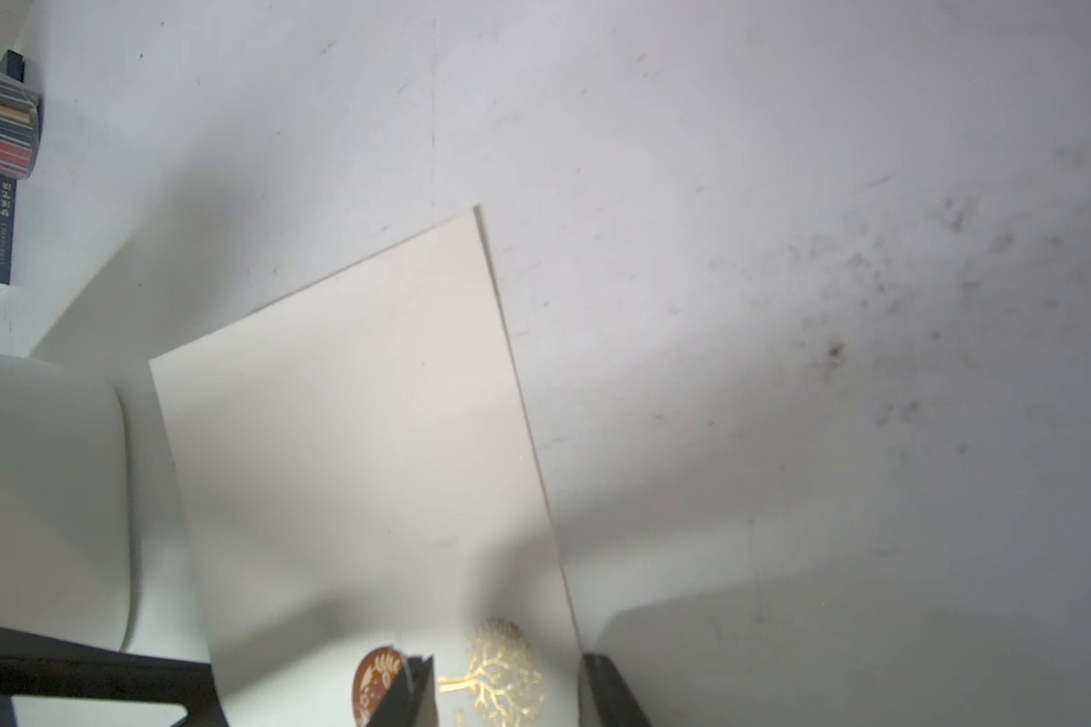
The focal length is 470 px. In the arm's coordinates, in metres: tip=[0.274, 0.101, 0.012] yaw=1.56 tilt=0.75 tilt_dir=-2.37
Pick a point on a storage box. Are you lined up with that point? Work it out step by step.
Storage box: pixel (31, 491)
Going straight down, the gripper lands at: (525, 663)
Error right in the picture: about -0.205 m
Error up in the picture: about 0.024 m
Picture right, in the arm's axes = (cos(yaw), sin(yaw)) = (cos(1.56), sin(1.56)) = (0.011, 1.000)
Picture up, in the arm's axes = (-sin(yaw), cos(yaw)) = (-1.000, 0.011)
Move = error right * picture right + error up * picture up = -0.205 * (0.011, 1.000) + 0.024 * (-1.000, 0.011) = (-0.026, -0.205) m
Target = tip + move = (0.274, 0.101) + (-0.026, -0.205) = (0.248, -0.104) m
Distance to move = sqrt((-0.026)^2 + (-0.205)^2) = 0.207 m
Lined up (within 0.02 m)? 0.207 >= 0.02, so no
